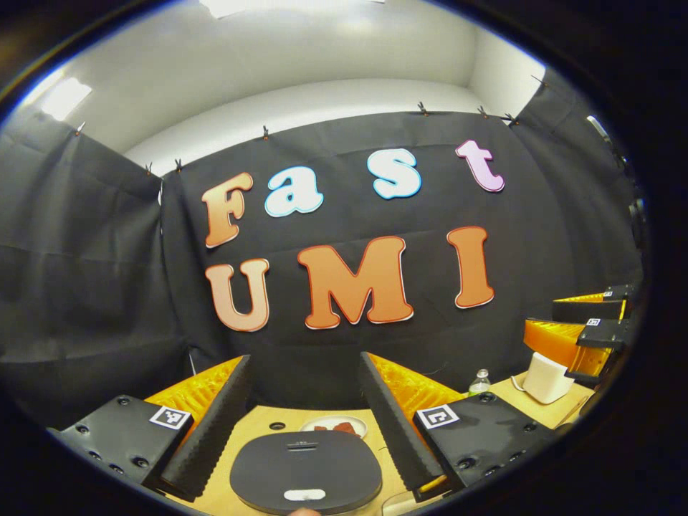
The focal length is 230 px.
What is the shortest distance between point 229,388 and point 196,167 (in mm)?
1354

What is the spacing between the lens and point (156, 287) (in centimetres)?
77.7

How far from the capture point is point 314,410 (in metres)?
0.725

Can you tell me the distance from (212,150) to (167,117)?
30.27 inches

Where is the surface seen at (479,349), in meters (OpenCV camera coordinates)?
(0.496, 0.351, 0.647)

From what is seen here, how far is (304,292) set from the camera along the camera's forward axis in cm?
80.2

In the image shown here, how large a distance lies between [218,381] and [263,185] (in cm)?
96.4

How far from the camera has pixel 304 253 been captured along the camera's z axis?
0.805 m

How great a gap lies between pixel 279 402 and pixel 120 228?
1121 mm

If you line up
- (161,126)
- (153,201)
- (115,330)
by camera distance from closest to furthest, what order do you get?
1. (115,330)
2. (153,201)
3. (161,126)

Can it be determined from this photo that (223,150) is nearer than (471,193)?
No

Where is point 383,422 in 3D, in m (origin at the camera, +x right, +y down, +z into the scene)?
(0.025, 0.090, 0.084)

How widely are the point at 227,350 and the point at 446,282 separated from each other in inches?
38.94

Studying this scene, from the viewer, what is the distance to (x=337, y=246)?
0.783m

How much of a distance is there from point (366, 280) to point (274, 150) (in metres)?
0.791

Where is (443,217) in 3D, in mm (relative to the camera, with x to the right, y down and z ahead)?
(353, -157, 737)

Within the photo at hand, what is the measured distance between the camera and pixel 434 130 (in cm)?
81.0

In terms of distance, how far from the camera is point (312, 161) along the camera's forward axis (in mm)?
885

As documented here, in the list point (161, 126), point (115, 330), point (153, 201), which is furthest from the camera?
point (161, 126)

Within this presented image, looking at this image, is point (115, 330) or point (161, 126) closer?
point (115, 330)

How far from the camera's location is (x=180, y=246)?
922 mm

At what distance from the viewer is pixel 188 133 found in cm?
106.1

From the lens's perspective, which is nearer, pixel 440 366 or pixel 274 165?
pixel 440 366
